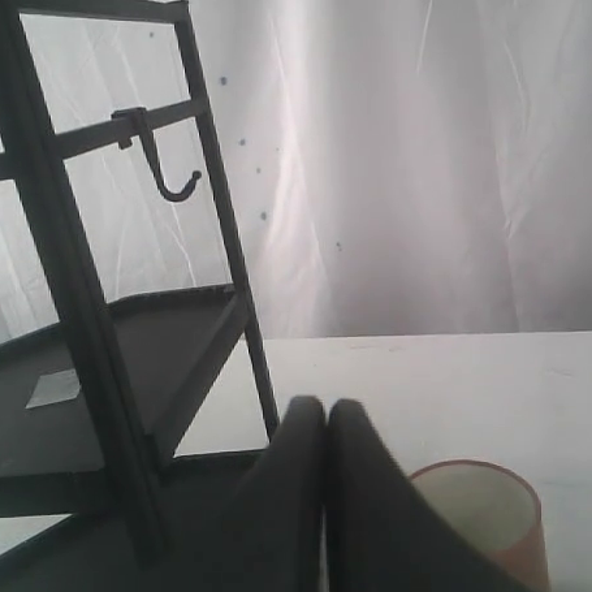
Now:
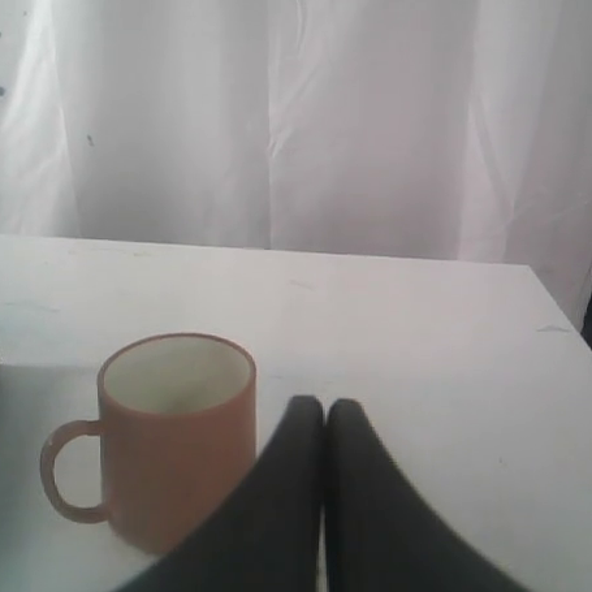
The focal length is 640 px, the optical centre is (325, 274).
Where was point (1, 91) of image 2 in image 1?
[264, 216]
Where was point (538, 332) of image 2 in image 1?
out of view
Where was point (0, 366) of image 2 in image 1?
hidden
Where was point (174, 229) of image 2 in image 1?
[420, 316]
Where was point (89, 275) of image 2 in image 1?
[352, 375]
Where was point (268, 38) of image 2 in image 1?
[493, 126]
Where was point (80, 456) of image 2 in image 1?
hidden
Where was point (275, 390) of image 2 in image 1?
[552, 501]
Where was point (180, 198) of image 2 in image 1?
[422, 286]
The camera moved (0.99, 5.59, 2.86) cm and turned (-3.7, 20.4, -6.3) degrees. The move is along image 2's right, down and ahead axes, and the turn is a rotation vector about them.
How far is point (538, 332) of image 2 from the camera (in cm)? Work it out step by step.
In image 1: out of view, so can't triangulate
Depth by eye ≈ 60.5 cm
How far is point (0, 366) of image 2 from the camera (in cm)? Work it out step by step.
In image 1: hidden, so can't triangulate
Depth by eye ≈ 49.4 cm
